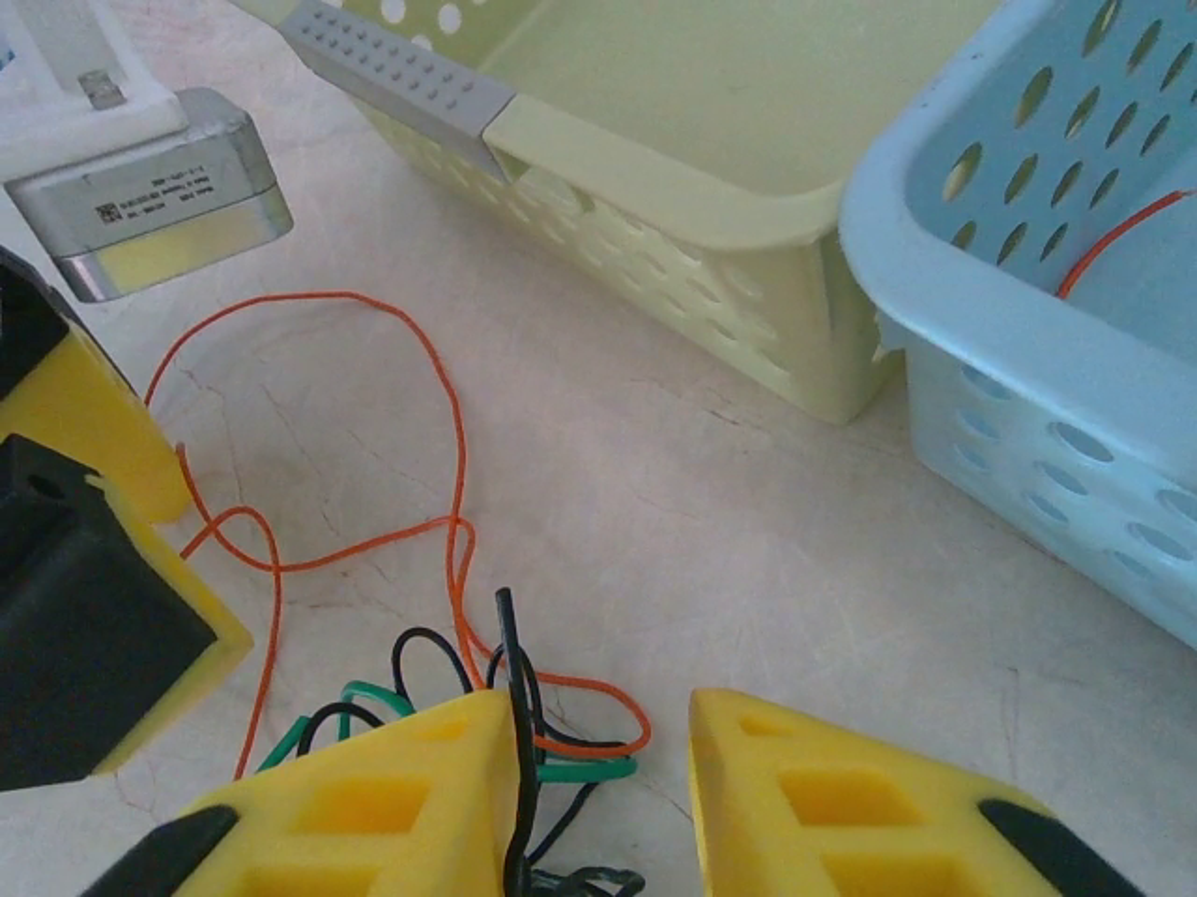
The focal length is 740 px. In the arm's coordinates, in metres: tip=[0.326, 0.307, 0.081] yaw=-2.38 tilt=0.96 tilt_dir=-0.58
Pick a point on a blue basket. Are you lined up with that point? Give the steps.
Blue basket: at (1053, 406)
Where the gripper would land if it went straight down: (705, 762)
Error right in the image ~ 0.055 m
Error up in the image ~ 0.027 m
Image right, in the arm's axes = (cos(yaw), sin(yaw)) = (cos(-2.38), sin(-2.38)) = (-0.724, -0.690)
Image up, in the arm's axes = (-sin(yaw), cos(yaw)) = (0.690, -0.724)
Move = error right * image right + error up * image up = 0.055 * (-0.724, -0.690) + 0.027 * (0.690, -0.724) = (-0.021, -0.057) m
Target = tip + move = (0.326, 0.307) + (-0.021, -0.057) = (0.305, 0.250) m
Distance to move = sqrt((-0.021)**2 + (-0.057)**2) = 0.061 m
Lined up (within 0.02 m)? 0.061 >= 0.02, so no
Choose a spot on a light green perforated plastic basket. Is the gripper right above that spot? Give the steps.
Light green perforated plastic basket: at (676, 141)
Where the gripper would land if it went straight down: (705, 762)
Error right in the image ~ 0.006 m, ignoring height (the point only appears left of the landing spot because of the viewpoint)
Error up in the image ~ 0.171 m
Image right, in the arm's axes = (cos(yaw), sin(yaw)) = (cos(-2.38), sin(-2.38)) = (-0.724, -0.690)
Image up, in the arm's axes = (-sin(yaw), cos(yaw)) = (0.690, -0.724)
Move = error right * image right + error up * image up = 0.006 * (-0.724, -0.690) + 0.171 * (0.690, -0.724) = (0.114, -0.128) m
Target = tip + move = (0.326, 0.307) + (0.114, -0.128) = (0.440, 0.179) m
Distance to move = sqrt(0.114**2 + (-0.128)**2) = 0.171 m
Lined up (within 0.02 m)? 0.171 >= 0.02, so no
